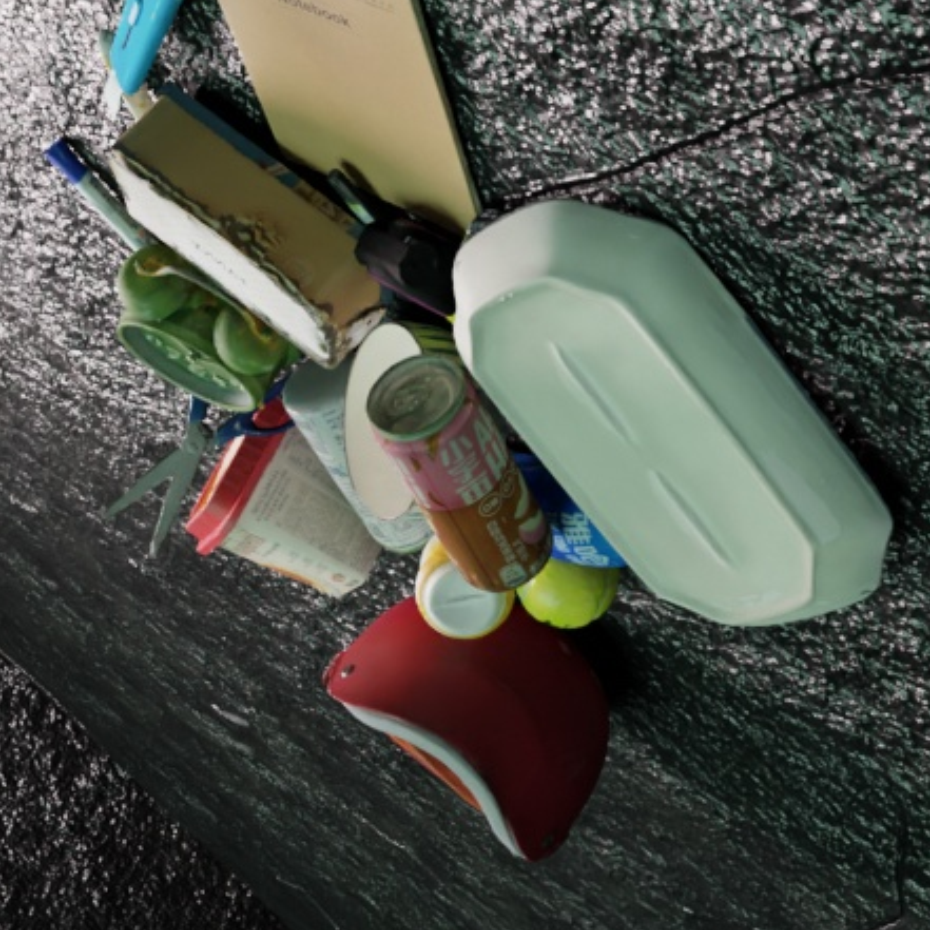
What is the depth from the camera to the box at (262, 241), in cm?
109.2
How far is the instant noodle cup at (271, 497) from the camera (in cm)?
137.3
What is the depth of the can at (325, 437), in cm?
126.7
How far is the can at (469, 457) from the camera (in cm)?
103.0
